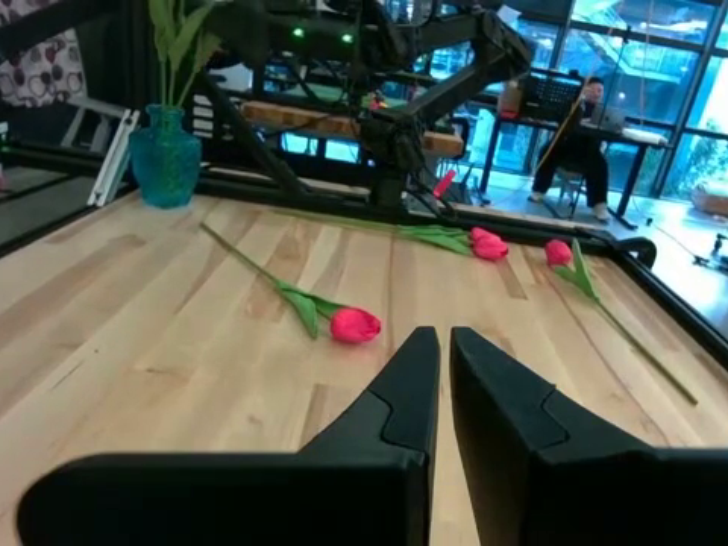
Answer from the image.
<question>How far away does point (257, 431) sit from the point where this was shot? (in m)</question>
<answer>About 0.325 metres.</answer>
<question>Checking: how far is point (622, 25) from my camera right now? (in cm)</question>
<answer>About 343.5 centimetres.</answer>
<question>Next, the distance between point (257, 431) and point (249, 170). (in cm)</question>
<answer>About 57.4 centimetres.</answer>
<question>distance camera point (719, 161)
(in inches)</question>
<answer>About 141.9 inches.</answer>
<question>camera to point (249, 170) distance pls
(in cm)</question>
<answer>About 81.9 centimetres.</answer>
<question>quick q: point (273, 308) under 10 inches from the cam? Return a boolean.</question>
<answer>False</answer>
